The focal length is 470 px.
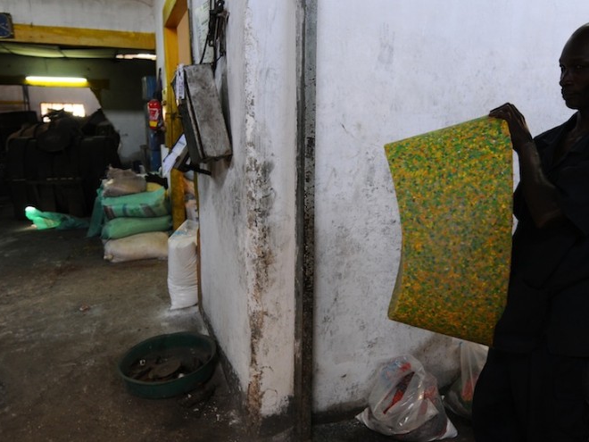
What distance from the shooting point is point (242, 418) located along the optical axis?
223 cm

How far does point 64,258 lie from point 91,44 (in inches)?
101

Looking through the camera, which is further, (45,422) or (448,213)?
(45,422)

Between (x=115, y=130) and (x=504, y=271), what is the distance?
8.88m

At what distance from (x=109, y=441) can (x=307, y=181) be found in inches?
58.0

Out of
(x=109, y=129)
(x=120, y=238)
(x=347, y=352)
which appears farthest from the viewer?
(x=109, y=129)

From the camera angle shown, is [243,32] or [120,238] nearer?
[243,32]

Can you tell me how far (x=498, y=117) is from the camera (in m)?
1.32

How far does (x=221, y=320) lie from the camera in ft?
8.64

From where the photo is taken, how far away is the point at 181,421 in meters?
2.25

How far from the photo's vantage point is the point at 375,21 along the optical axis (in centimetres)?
191

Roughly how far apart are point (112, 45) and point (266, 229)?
15.5 feet

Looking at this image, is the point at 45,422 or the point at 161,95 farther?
the point at 161,95

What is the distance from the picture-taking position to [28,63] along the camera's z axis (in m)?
9.45

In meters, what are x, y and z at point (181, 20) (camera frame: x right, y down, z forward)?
(-0.98, -1.74, 4.08)

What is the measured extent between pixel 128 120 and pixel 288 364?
8462 millimetres

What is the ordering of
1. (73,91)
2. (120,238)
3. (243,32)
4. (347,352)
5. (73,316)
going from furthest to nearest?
(73,91), (120,238), (73,316), (347,352), (243,32)

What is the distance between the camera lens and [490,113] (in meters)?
1.36

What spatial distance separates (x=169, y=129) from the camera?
460 centimetres

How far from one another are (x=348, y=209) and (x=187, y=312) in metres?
1.89

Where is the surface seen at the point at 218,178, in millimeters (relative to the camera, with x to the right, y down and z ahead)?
(-398, -223, 2455)

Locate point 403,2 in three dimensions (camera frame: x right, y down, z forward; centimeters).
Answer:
(45, -90, 193)

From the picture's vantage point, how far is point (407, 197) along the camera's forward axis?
139cm
